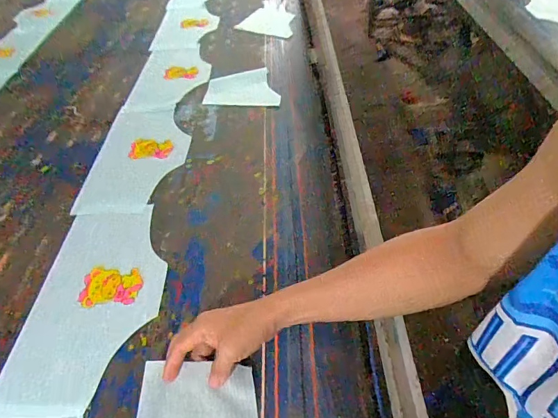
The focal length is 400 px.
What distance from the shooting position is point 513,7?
1140mm

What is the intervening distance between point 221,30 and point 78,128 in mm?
538

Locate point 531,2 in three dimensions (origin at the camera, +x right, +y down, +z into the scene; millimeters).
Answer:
(737, -605, 1180)

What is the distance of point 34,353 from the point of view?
53.0cm

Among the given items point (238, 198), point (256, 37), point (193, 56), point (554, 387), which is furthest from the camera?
point (256, 37)

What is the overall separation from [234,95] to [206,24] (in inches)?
14.44

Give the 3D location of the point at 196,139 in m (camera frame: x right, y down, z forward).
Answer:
(-0.170, -0.142, 0.824)

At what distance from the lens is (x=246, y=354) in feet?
1.51

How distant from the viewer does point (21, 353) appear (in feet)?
1.72

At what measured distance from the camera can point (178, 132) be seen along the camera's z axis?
32.29 inches

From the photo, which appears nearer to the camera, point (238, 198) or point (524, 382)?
point (524, 382)

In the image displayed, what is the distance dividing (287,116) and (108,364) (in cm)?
62.8

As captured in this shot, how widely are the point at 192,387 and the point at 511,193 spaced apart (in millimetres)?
402

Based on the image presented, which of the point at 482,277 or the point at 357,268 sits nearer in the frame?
the point at 482,277

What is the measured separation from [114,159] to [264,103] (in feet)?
1.14

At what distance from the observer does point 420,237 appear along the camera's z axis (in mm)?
467

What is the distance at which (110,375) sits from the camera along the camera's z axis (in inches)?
19.76

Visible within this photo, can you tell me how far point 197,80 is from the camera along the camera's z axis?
0.98 meters

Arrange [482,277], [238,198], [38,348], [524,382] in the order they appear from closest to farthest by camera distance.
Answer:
[524,382], [482,277], [38,348], [238,198]

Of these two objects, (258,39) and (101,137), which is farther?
(258,39)

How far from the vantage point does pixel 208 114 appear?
905 mm

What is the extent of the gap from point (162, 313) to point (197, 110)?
0.49 m

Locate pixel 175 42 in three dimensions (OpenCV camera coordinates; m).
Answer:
(-0.268, -0.430, 1.042)
